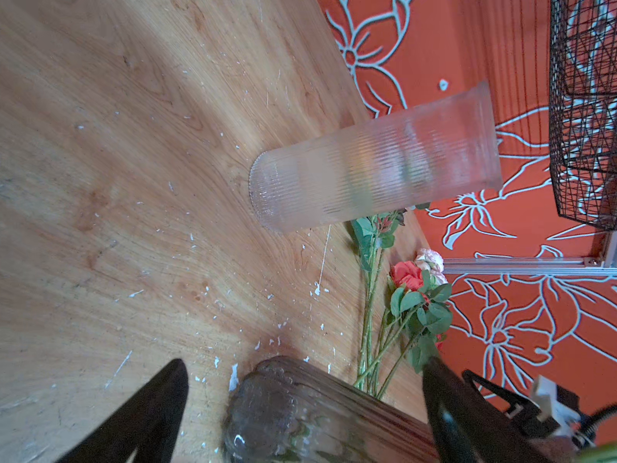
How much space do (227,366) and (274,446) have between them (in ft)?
0.224

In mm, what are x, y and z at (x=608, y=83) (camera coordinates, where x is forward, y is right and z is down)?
(394, 454, -209)

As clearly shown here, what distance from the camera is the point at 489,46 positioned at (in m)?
0.406

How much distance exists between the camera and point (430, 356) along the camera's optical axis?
0.536 m

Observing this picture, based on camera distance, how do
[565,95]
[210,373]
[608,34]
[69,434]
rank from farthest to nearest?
[565,95], [608,34], [210,373], [69,434]

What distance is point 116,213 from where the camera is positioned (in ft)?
0.552

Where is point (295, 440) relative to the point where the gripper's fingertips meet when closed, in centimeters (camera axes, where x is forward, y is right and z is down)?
(9.0, -0.6, 8.8)

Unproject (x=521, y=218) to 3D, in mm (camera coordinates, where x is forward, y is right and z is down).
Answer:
(656, 528, -30)

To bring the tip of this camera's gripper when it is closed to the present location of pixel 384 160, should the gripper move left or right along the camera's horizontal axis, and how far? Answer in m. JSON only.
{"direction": "right", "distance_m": 0.059}

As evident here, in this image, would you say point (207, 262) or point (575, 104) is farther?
point (575, 104)

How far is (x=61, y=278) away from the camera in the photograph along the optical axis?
0.145 metres

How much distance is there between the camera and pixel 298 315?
30.4 cm

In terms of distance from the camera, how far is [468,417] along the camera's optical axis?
7.2 cm

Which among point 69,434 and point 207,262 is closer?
point 69,434

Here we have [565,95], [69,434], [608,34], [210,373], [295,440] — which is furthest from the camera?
[565,95]

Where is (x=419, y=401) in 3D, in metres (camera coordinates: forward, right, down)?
(0.613, 0.254, 0.364)

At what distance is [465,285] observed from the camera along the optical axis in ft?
2.744

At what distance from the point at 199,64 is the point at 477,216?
2.371 ft

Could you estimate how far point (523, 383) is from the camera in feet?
2.132

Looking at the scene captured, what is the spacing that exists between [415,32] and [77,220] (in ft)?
1.661

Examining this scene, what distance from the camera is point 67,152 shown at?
150 millimetres

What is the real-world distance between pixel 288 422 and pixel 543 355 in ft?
2.513

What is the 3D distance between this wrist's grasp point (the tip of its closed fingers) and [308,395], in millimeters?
127

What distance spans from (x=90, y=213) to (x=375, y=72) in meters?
0.494

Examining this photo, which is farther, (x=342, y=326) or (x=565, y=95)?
(x=565, y=95)

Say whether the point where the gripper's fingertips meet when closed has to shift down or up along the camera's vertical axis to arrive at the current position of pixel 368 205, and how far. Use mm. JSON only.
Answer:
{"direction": "up", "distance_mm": 69}

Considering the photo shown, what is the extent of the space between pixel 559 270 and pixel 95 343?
0.978m
